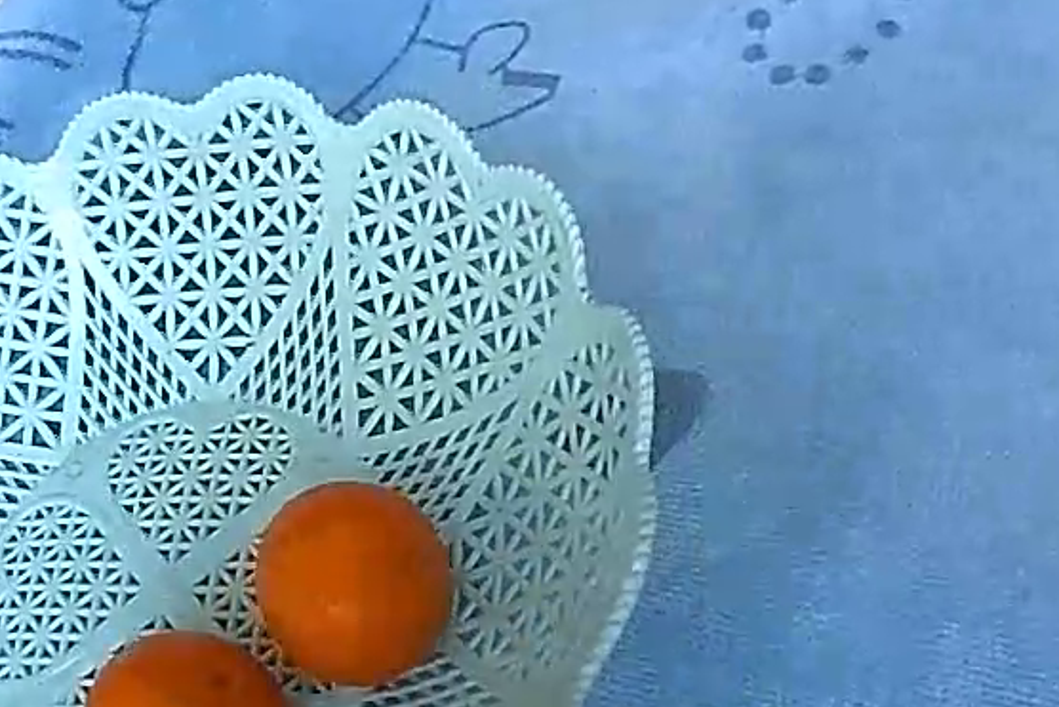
1. Check this for me: is the orange at [349, 580] narrower than 20 mm? Yes or no?
No
2. Going by the photo, to move the pale mint lattice plastic basket at [42, 408] to where the orange at [349, 580] is, would you go right or left?
right
3. Compared to the pale mint lattice plastic basket at [42, 408], is the orange at [349, 580] down or up on screen?
down
